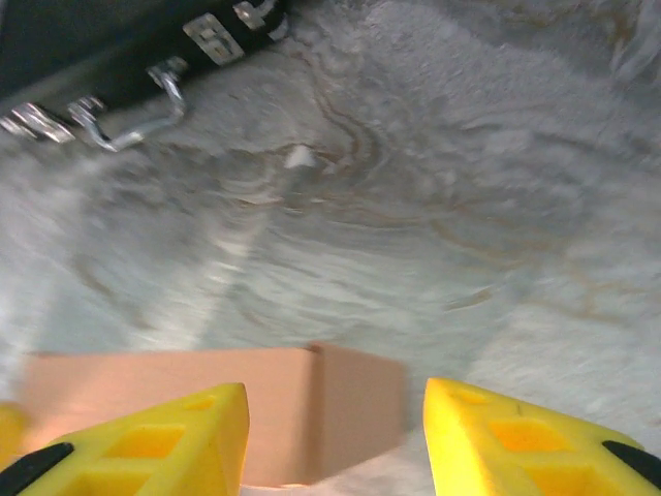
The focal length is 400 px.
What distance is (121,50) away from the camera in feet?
1.012

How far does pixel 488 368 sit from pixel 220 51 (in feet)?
0.945

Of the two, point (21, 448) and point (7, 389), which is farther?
point (7, 389)

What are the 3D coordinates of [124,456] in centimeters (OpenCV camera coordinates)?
(-3.5, 3.5, 6.7)

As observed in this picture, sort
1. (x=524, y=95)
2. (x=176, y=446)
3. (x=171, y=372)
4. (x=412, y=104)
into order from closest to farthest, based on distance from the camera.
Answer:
(x=176, y=446) < (x=171, y=372) < (x=524, y=95) < (x=412, y=104)

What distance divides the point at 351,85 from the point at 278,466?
24.4 cm

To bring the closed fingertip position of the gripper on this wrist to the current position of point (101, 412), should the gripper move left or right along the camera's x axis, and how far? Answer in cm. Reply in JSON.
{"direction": "left", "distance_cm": 9.1}

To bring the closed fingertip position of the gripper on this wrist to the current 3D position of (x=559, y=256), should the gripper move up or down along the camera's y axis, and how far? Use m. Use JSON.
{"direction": "up", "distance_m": 0.031}

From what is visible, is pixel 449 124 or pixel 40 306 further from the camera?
pixel 40 306

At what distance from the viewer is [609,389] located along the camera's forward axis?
0.176m

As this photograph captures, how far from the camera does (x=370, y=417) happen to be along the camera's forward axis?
16.9 cm

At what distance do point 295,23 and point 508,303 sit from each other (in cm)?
26.8

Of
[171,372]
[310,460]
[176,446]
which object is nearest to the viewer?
[176,446]

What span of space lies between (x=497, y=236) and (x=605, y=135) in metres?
0.075

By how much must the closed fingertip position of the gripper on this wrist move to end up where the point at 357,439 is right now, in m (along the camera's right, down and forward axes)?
(0.009, 0.038, 0.062)

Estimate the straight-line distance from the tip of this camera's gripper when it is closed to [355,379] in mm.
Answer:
69

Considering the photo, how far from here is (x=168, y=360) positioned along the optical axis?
0.153m

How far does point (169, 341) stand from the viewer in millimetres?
283

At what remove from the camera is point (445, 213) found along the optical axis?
229mm

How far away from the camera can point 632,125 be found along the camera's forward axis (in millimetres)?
202

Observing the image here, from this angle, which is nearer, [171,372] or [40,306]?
[171,372]

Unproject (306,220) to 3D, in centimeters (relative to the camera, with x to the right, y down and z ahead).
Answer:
(-1.7, -1.8, 26.5)

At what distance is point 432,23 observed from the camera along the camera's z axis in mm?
269

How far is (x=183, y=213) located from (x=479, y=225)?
0.218 meters

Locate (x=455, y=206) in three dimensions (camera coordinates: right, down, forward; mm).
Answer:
(70, -24, 228)

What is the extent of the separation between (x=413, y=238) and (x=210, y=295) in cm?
14.5

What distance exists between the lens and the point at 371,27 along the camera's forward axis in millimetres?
289
